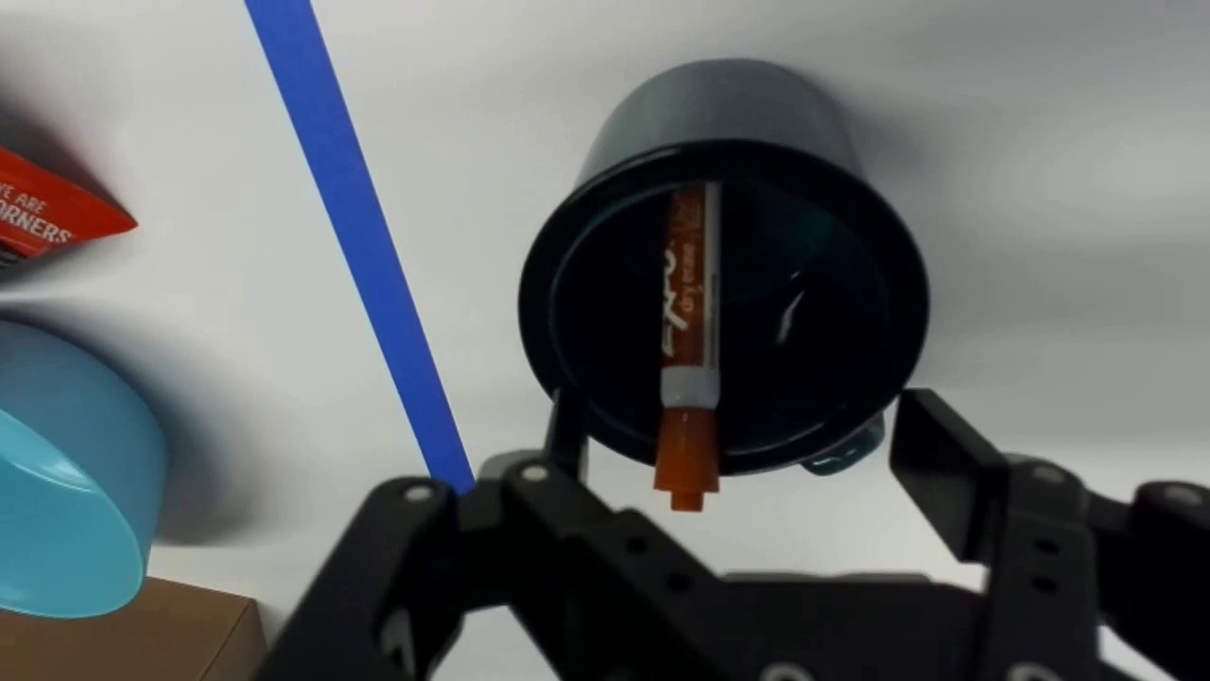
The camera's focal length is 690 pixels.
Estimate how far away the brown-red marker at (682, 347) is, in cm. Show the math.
Physical size ≈ 1.6 cm
Edges: (661, 347), (719, 348)
Size in the image = √((719 − 661)² + (348 − 347)²) = 58 px
Depth = focal length × physical size / size in the image = 690 × 1.6 / 58 = 19.0 cm
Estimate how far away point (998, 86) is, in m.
0.218
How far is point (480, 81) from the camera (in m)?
0.239
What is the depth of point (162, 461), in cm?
36.1
